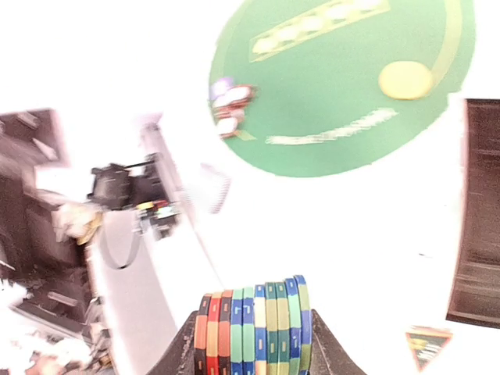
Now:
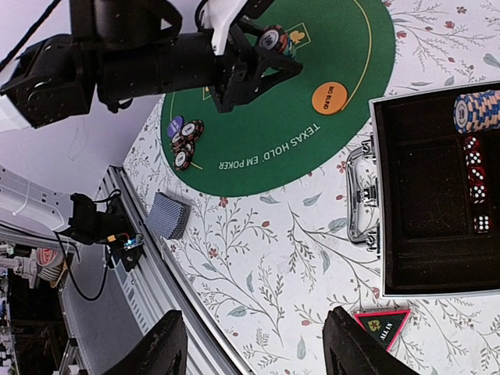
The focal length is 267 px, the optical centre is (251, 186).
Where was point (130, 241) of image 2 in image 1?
[161, 209]
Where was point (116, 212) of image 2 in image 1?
[154, 174]
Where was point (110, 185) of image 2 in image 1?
[149, 144]
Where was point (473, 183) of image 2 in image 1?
out of view
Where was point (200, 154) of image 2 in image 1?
[248, 123]
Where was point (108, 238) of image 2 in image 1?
[139, 206]
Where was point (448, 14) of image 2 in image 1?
out of view
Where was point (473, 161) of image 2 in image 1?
out of view
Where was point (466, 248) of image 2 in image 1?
out of view
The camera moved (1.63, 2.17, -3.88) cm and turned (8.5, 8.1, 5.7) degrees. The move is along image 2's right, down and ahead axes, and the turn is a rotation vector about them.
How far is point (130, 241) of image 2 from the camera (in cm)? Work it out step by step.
Same point in image 1: (161, 209)
Lens distortion: too large to triangulate
Depth by eye: about 48.4 cm
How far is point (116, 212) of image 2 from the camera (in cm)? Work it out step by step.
Same point in image 1: (154, 174)
Lens distortion: too large to triangulate
Depth by eye: about 55.7 cm
